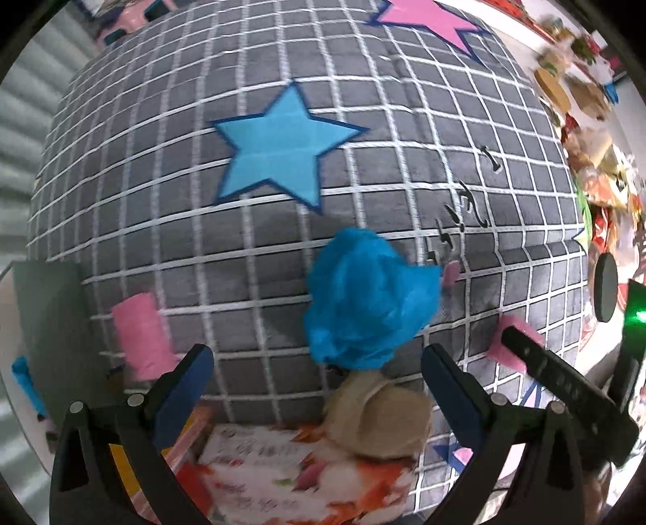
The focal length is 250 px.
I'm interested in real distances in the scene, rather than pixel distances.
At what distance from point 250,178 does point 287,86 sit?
98mm

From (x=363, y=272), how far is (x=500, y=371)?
18.9cm

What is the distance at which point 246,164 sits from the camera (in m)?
0.177

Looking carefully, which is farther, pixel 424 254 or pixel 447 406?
pixel 424 254

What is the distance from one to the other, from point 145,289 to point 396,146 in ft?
0.793

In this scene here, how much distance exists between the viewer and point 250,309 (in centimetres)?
17.8

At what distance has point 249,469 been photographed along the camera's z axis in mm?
121

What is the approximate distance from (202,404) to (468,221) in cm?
27.6

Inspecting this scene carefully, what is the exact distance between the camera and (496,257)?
0.176m

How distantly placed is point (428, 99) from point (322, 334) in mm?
229

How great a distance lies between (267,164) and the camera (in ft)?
0.580

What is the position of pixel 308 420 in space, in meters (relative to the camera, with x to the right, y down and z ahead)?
(-0.007, 0.119, 0.179)

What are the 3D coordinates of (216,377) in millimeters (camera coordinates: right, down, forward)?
(-81, 83, 178)

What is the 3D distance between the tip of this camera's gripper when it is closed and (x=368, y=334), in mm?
29

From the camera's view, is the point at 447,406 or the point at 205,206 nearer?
the point at 447,406

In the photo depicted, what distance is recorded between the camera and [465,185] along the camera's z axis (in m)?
0.176

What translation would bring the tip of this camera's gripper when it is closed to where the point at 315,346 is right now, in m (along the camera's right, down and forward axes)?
(-0.001, 0.007, 0.011)

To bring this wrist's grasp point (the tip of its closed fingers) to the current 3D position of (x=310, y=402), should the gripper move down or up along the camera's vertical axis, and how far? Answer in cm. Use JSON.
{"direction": "down", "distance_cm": 6.6}

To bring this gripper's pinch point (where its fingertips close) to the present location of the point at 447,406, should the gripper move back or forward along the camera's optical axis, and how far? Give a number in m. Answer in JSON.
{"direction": "back", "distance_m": 0.055}

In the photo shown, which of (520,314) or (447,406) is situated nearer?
(447,406)

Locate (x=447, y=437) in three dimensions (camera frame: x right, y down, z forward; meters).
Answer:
(0.128, 0.159, 0.179)

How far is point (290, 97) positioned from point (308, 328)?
19.0 centimetres

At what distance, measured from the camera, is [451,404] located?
73 mm

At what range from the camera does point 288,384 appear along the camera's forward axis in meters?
0.179

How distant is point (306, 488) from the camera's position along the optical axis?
0.116m
